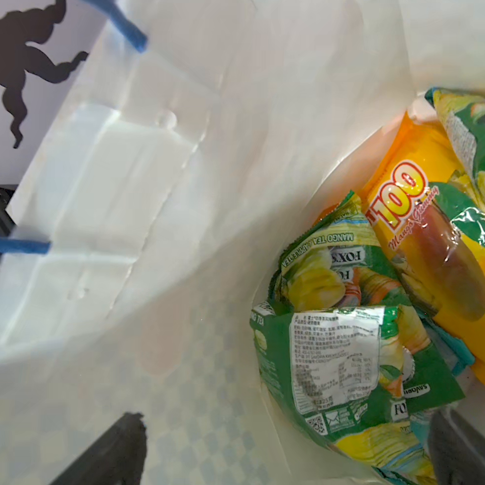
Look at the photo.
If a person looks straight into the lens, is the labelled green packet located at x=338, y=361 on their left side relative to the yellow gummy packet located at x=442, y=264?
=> No.
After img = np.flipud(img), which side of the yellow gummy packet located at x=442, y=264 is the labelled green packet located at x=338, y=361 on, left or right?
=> Left.
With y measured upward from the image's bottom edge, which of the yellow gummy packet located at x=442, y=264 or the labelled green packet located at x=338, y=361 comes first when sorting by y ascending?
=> The labelled green packet.
